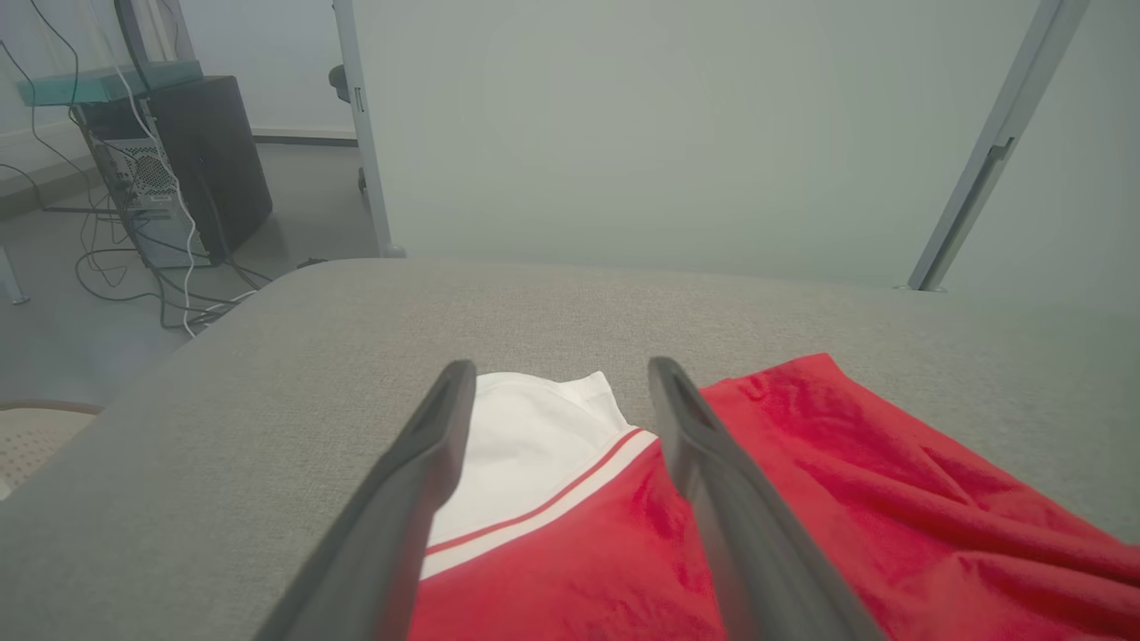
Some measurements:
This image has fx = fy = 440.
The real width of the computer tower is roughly 46 cm.
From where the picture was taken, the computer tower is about 116 cm away.
